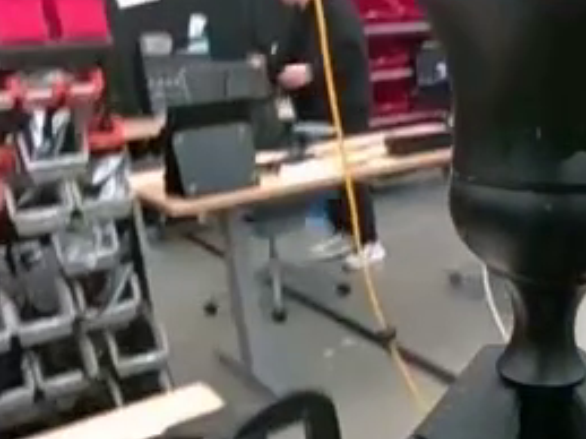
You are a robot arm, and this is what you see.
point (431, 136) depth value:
102.9 in
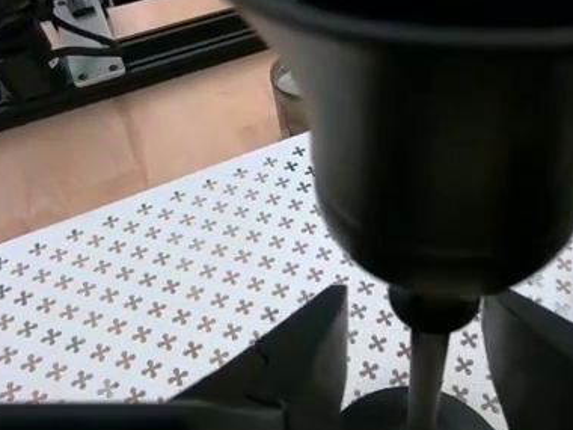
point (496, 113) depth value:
1.7 in
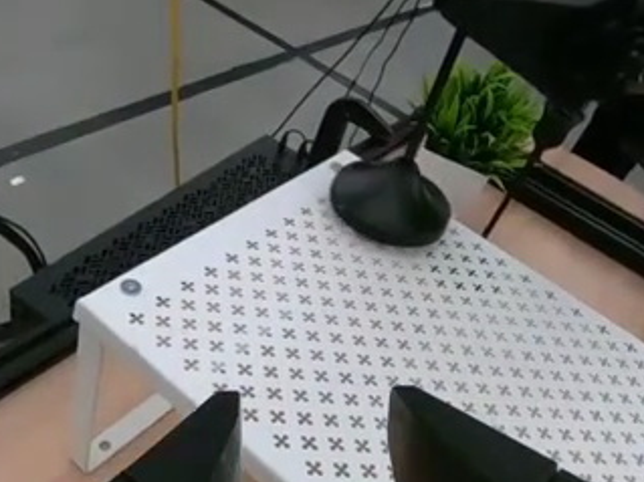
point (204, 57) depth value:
105.7 in
